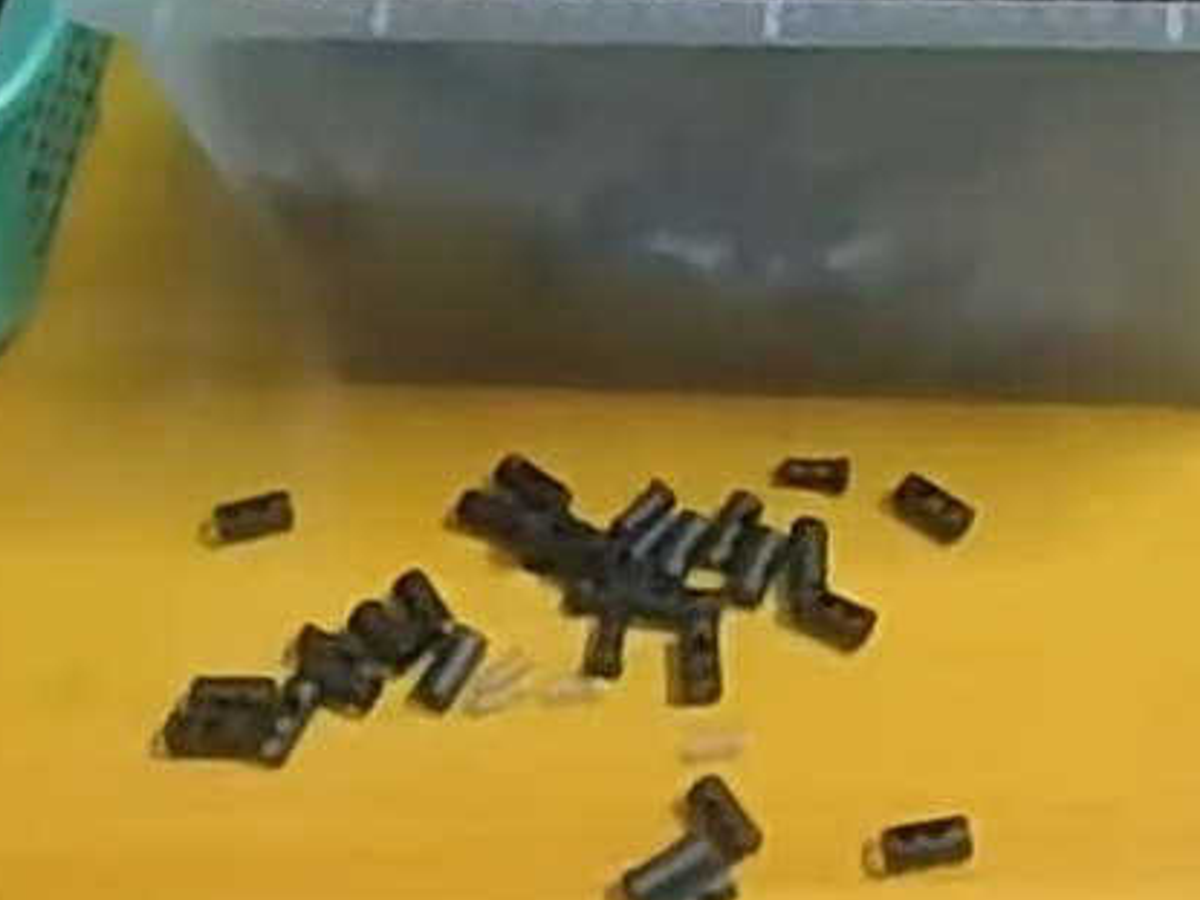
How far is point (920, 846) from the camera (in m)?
0.470
